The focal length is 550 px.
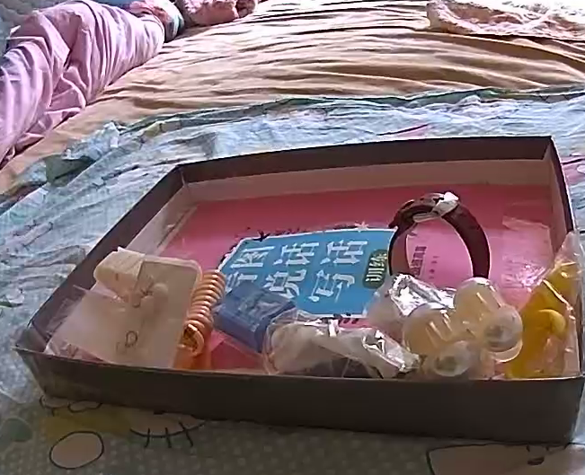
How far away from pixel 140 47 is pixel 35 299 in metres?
1.04

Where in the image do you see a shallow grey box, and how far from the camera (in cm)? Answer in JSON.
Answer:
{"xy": [301, 402], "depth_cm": 22.8}

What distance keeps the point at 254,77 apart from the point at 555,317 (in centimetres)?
73.5

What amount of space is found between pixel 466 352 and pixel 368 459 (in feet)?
0.21

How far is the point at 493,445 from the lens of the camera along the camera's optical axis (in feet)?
0.68

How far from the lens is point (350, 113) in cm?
59.4

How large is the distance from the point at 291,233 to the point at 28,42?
34.92 inches

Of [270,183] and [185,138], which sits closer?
[270,183]

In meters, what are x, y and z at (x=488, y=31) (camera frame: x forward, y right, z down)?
(0.771, 0.288, -0.327)

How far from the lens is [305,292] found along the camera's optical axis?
328 mm

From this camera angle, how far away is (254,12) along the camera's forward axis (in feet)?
5.24

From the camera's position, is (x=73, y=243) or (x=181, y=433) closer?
(x=181, y=433)

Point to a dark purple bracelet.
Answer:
[440, 232]

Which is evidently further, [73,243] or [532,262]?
[73,243]

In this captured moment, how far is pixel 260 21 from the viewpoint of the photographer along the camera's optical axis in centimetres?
140.2

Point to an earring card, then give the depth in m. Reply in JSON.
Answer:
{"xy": [148, 317], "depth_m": 0.288}

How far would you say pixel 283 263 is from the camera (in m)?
0.35

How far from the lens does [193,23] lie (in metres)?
1.64

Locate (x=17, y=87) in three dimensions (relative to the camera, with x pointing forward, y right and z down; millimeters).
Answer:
(894, -500, -289)

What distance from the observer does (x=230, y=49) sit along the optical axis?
1.14 m
